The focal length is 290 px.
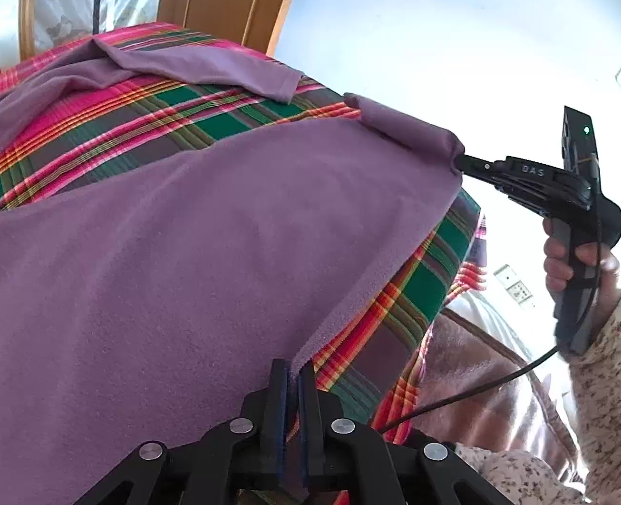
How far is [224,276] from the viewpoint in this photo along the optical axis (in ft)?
0.475

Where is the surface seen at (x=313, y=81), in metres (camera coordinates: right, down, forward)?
(0.006, -0.235, 0.354)

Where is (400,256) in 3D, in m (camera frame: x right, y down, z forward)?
(0.060, 0.002, 0.192)

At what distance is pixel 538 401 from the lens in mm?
368

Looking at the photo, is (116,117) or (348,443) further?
(116,117)

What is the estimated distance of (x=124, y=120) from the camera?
0.202m

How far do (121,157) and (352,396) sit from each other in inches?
8.63

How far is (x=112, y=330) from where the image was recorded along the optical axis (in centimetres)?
11.0

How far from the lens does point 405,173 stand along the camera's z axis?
0.852 feet

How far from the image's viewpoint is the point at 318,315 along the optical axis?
0.149 metres

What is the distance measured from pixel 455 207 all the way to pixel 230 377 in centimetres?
26.0

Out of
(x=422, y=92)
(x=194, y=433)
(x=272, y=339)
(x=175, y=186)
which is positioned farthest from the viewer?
(x=422, y=92)

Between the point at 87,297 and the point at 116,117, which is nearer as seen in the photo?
the point at 87,297

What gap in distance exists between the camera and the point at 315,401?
0.291 feet

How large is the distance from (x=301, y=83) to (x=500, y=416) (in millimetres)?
559

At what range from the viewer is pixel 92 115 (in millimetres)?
196

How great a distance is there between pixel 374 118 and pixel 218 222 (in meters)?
0.212

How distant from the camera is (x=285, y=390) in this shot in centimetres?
9.6

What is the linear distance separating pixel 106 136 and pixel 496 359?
0.580 metres

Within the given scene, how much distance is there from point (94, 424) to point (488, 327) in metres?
0.593

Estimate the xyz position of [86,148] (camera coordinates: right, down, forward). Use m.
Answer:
(-0.173, -0.090, 0.172)

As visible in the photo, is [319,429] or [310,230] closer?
[319,429]

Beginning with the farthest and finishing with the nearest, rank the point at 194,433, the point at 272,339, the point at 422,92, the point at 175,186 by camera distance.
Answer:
the point at 422,92 > the point at 175,186 > the point at 272,339 > the point at 194,433
